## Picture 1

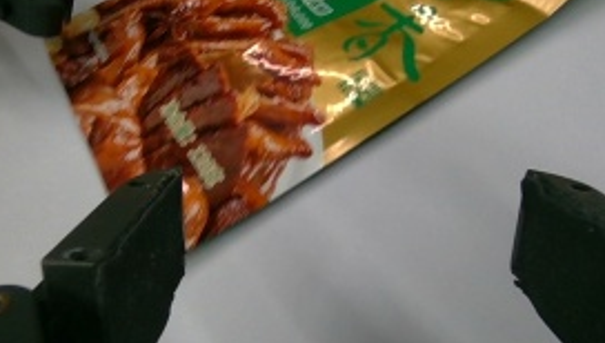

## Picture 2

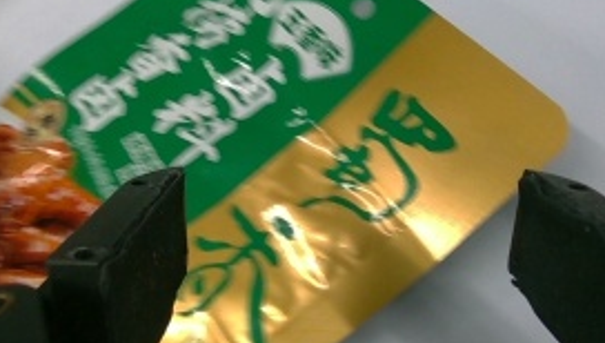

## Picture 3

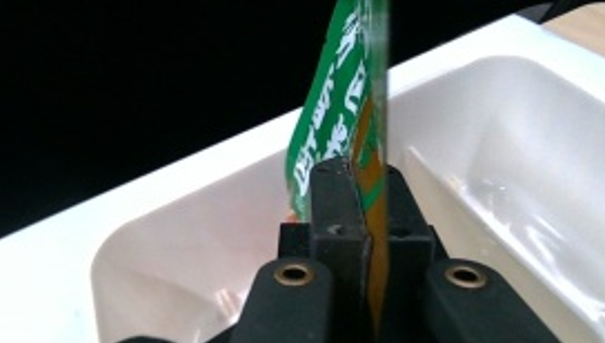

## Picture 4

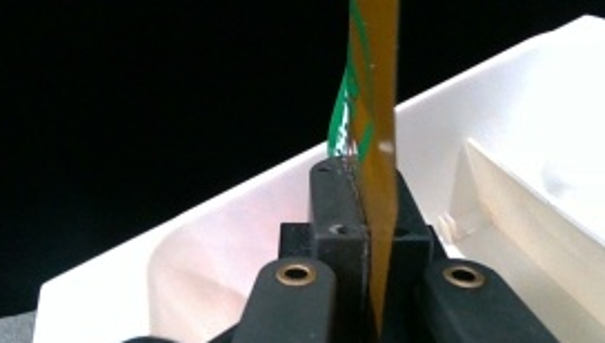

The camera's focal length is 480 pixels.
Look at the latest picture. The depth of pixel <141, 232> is 1.07m.
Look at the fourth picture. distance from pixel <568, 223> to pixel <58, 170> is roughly 0.95m
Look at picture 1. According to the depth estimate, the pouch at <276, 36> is 0.20m from the camera.
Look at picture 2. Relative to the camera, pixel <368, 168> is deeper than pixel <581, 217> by 0.08m.
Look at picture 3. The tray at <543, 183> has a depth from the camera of 0.26m.
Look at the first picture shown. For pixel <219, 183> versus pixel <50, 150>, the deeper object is pixel <50, 150>.
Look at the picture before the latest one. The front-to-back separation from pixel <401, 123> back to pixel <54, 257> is 0.08m.
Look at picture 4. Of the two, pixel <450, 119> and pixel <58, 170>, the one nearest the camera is pixel <450, 119>.
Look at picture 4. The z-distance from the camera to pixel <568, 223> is 0.19m.
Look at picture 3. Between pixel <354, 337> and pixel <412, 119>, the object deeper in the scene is pixel <412, 119>.
